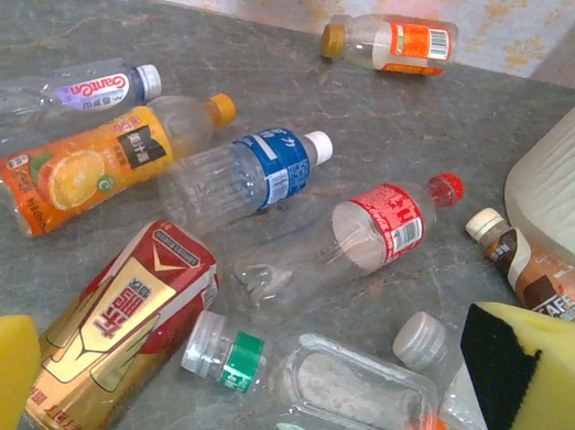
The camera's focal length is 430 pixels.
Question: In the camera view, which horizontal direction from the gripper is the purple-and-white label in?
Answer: left

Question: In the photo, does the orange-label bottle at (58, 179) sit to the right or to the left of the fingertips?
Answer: left

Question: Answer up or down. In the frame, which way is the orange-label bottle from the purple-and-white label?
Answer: down

